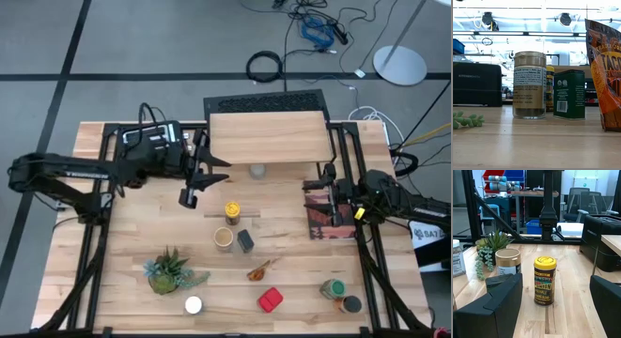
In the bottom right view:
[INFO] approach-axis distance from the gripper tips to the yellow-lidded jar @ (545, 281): 7 in
